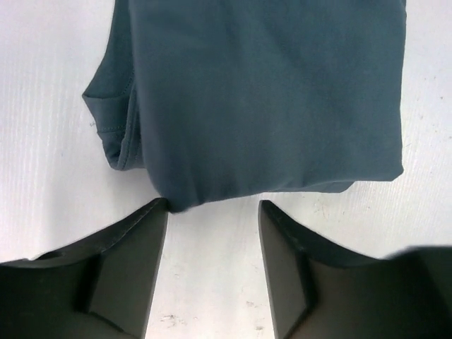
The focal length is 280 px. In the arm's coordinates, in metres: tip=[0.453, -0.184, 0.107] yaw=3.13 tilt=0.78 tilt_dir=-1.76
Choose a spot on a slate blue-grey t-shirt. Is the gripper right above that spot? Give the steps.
Slate blue-grey t-shirt: pixel (236, 98)
Spot straight below the gripper: (205, 192)
Offset right in the picture ~ 0.021 m
Offset up in the picture ~ 0.063 m
Picture right, in the arm's axes = (cos(yaw), sin(yaw)) = (cos(3.13), sin(3.13)) = (-1.000, 0.012)
Picture up, in the arm's axes = (-sin(yaw), cos(yaw)) = (-0.012, -1.000)
Move = offset right * picture right + offset up * picture up = 0.021 * (-1.000, 0.012) + 0.063 * (-0.012, -1.000) = (-0.022, -0.063) m
Goal = tip + move = (0.453, -0.184) + (-0.022, -0.063) = (0.431, -0.247) m
Length of the move = sqrt((-0.022)**2 + (-0.063)**2) = 0.067 m
Lined up (within 0.02 m)? 0.067 >= 0.02, so no
